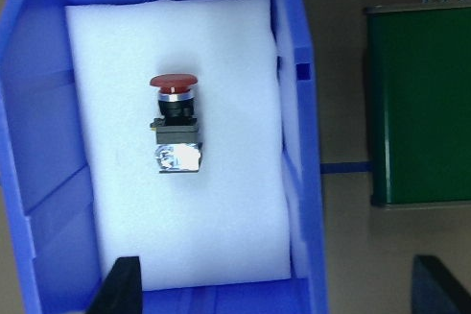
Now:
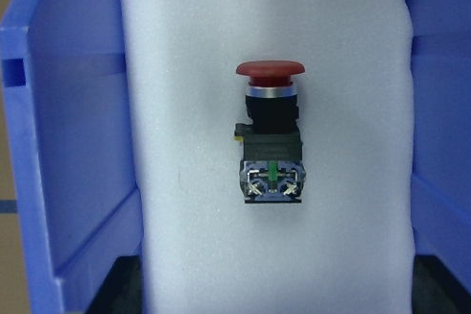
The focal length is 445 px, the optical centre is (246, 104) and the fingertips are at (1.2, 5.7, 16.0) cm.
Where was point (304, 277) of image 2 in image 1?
[210, 226]
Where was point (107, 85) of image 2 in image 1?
[60, 94]
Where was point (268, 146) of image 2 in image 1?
[173, 134]
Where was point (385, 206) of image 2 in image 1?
[265, 174]
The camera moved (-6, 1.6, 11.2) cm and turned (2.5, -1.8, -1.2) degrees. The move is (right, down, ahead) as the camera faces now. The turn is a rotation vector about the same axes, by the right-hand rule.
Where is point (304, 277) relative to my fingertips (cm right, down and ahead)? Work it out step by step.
Same point in image 1: (210, 226)
Lens distortion: small
With the camera's turn undone = (210, 226) rotated by (-2.5, 1.8, 1.2) degrees = (221, 246)
Parallax in x = 221 - 304 = -83 px
Pixels from centre = 221 - 246 = -25 px
Depth = (focal length * move right - pixels from centre * move ahead) / parallax = (445 * (-6) - (-25) * 11.2) / (-83) = (-2670 - (-280)) / (-83) = -2390 / (-83) = 28.8 cm
Right of the camera = (x - centre x) * depth / focal length = (304 - 246) * 28.8 / 445 = 3.8 cm
Down from the camera = (y - centre y) * depth / focal length = (277 - 104) * 28.8 / 445 = 11.2 cm
From the fingertips = (right, down, depth) - fingertips = (3.8, 11.2, 28.8) - (1.2, 5.7, 16.0) = (2.6, 5.5, 12.8) cm
Between the fingers? no
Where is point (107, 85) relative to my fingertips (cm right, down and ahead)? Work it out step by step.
Same point in image 1: (60, 94)
Lens distortion: small
With the camera's turn undone = (60, 94) rotated by (-2.5, 1.8, 1.2) degrees = (76, 110)
Parallax in x = 76 - 107 = -31 px
Pixels from centre = 76 - 246 = -170 px
Depth = (focal length * move right - pixels from centre * move ahead) / parallax = (445 * (-6) - (-170) * 11.2) / (-31) = (-2670 - (-1904)) / (-31) = -766 / (-31) = 24.7 cm
Right of the camera = (x - centre x) * depth / focal length = (107 - 246) * 24.7 / 445 = -7.7 cm
Down from the camera = (y - centre y) * depth / focal length = (85 - 104) * 24.7 / 445 = -1.1 cm
From the fingertips = (right, down, depth) - fingertips = (-7.7, -1.1, 24.7) - (1.2, 5.7, 16.0) = (-8.9, -6.8, 8.7) cm
Between the fingers? no
